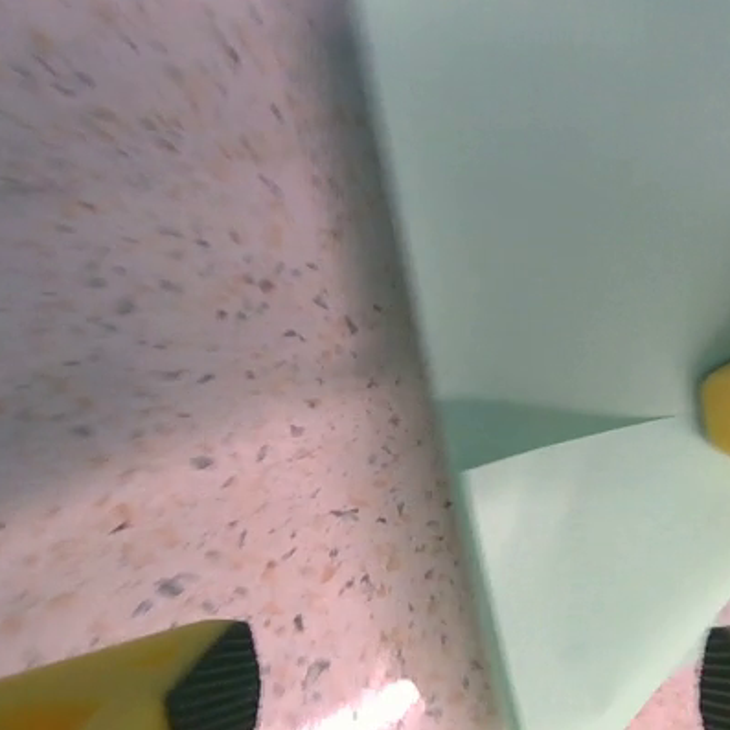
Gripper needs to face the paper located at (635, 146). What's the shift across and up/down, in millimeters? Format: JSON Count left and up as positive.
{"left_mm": -29, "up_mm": 53}

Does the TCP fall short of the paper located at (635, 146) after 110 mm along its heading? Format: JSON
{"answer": false}

